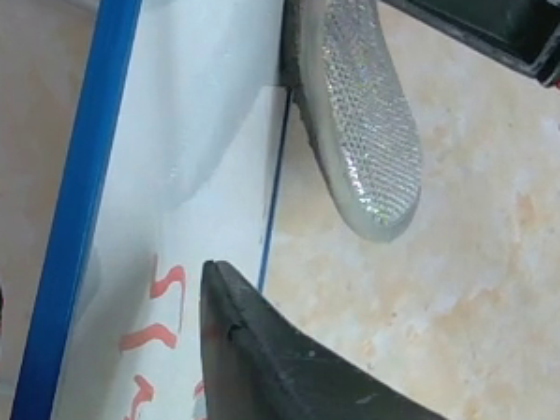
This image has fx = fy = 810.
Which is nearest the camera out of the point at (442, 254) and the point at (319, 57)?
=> the point at (319, 57)
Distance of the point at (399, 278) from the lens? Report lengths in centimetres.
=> 41.0 cm
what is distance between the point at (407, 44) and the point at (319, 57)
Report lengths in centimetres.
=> 15.1 cm
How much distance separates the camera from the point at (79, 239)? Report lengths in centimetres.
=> 12.1 cm
